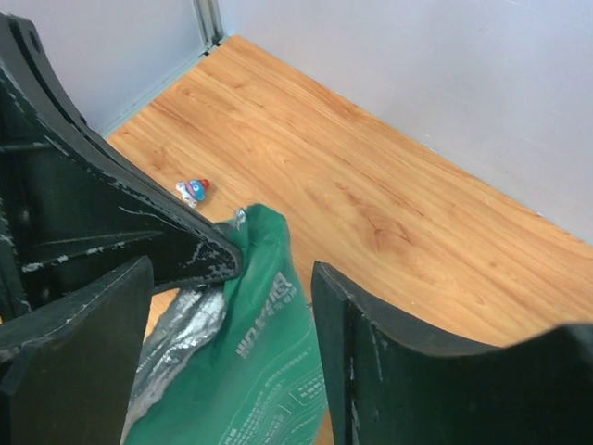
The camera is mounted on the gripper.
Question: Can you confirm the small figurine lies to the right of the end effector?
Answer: No.

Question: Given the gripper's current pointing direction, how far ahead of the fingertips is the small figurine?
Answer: I'd say 12.0 in.

